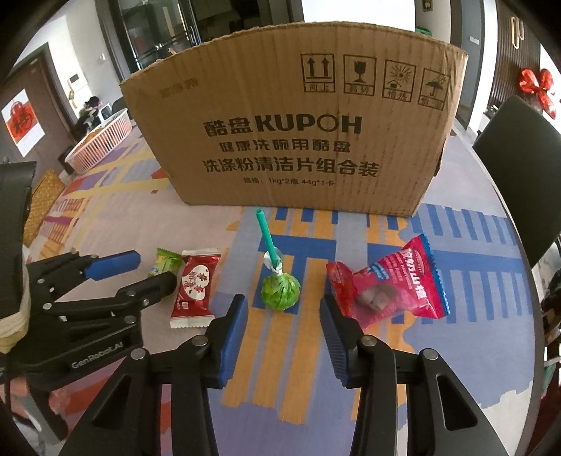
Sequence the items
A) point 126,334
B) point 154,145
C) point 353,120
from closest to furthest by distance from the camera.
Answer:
point 126,334 < point 353,120 < point 154,145

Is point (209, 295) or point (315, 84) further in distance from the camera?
point (209, 295)

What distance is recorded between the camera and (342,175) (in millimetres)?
147

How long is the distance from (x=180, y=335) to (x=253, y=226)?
0.112m

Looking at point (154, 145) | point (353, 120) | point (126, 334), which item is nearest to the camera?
point (126, 334)

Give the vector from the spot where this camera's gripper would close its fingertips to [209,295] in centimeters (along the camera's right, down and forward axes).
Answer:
(-5.7, 0.4, 2.4)

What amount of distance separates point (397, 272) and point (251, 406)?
0.412ft

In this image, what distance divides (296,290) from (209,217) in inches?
4.76

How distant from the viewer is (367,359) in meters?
0.067

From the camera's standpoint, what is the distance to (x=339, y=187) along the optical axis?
0.159 metres

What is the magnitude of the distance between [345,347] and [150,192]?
29.4 centimetres

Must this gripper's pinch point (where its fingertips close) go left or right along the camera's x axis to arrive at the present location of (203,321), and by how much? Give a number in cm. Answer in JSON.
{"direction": "left", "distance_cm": 5.8}

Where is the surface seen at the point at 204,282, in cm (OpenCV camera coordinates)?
(-5.7, 3.0, 14.9)

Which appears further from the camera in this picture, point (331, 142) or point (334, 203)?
point (334, 203)

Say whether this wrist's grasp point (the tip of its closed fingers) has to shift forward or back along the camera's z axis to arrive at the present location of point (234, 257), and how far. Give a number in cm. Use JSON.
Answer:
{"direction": "forward", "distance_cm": 4.6}

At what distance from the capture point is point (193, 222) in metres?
0.205

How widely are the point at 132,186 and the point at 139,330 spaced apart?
0.282 meters

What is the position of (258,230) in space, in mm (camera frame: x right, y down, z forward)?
(-22, -10, 187)

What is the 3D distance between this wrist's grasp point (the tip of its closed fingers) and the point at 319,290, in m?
0.032

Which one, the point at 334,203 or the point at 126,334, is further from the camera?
the point at 334,203

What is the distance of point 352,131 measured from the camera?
0.114 m

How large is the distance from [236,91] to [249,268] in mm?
127

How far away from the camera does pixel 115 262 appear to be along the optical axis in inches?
5.68

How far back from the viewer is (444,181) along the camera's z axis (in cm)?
19.3

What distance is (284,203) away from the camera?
0.623 ft

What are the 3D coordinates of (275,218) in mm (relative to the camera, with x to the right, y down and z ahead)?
(-7, -21, 192)

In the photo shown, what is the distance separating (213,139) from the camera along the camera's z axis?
13.7 cm
